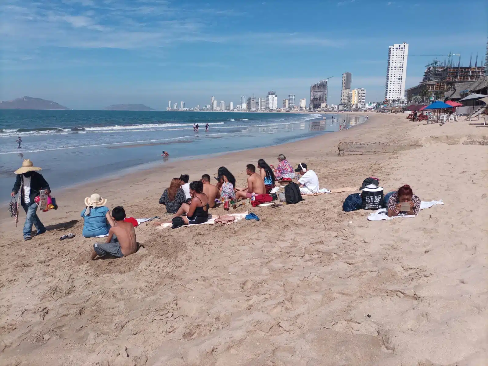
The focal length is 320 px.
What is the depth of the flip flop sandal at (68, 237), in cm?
569.1
